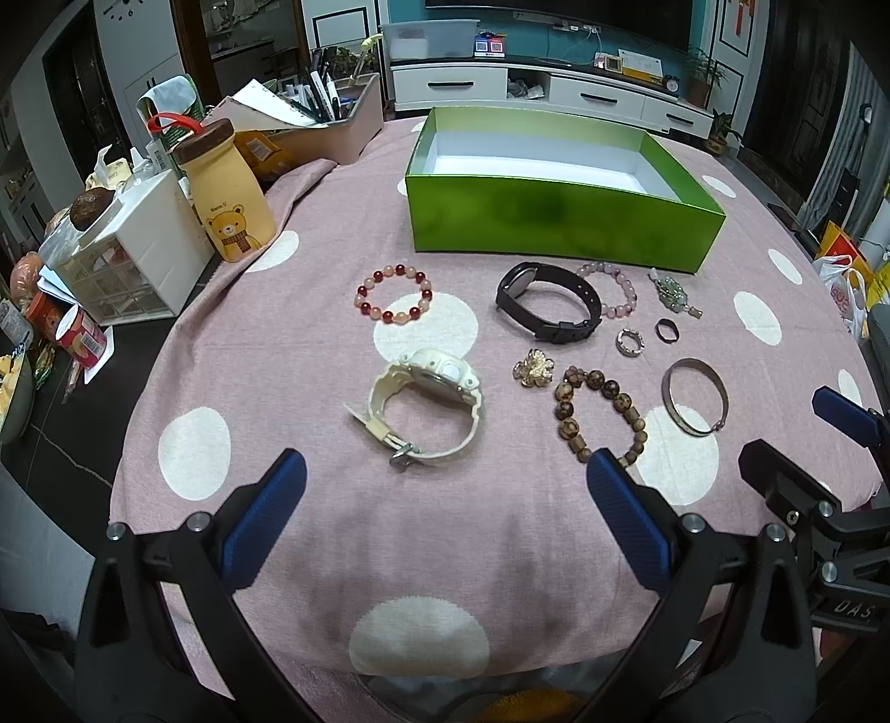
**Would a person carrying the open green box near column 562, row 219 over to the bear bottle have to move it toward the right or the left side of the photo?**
left

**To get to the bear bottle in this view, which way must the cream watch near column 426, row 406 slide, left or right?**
left

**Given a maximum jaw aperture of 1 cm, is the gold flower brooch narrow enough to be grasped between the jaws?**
no

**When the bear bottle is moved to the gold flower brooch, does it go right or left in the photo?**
right

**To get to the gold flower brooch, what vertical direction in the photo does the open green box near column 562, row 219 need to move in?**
down

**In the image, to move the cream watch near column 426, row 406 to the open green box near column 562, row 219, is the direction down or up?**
up

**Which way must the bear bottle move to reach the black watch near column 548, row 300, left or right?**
right

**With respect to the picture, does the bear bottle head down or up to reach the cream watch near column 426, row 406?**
down

